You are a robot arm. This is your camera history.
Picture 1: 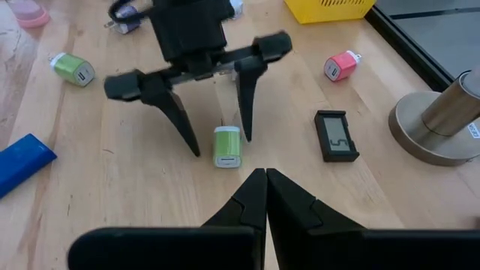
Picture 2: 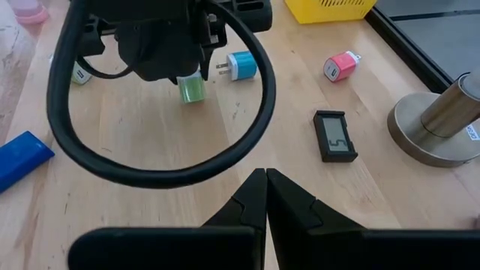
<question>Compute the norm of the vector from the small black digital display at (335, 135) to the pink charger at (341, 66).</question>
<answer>about 10.6 cm</answer>
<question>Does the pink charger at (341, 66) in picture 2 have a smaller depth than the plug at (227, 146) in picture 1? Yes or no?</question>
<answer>no</answer>
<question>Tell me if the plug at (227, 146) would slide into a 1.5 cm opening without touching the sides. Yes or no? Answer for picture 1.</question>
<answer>no</answer>
